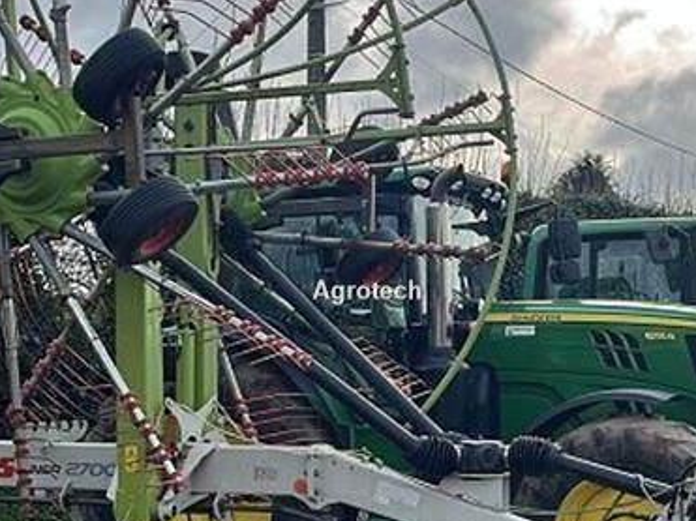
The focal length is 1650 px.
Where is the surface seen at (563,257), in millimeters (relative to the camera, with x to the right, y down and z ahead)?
(1154, -15, 8815)

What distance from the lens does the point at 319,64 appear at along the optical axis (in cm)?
592

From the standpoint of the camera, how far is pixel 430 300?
27.7 feet

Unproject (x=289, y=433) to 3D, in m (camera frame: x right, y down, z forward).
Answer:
(-0.26, 0.79, 7.51)

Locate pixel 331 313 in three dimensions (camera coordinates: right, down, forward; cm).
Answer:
(-9, 27, 844)

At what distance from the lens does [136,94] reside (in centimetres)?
548

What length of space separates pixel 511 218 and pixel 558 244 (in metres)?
2.46

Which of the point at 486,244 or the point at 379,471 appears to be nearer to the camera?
the point at 379,471

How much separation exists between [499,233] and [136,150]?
383 cm

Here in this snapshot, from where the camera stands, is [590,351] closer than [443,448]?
No

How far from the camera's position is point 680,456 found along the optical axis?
6.97m

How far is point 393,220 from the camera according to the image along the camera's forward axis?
8.42 meters

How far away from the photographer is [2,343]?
21.0ft

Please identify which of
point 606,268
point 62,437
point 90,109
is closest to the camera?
point 90,109

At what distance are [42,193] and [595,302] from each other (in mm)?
3613

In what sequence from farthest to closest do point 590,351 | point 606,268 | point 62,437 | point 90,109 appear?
1. point 606,268
2. point 590,351
3. point 62,437
4. point 90,109

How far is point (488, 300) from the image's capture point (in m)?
6.09

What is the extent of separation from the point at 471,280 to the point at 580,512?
2.32 meters

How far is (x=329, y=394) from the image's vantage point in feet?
24.5

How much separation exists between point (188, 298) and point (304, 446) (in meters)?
0.73

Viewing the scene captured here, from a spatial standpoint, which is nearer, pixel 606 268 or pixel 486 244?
pixel 486 244

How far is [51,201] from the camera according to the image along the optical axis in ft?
18.9

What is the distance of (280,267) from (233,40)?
317 centimetres
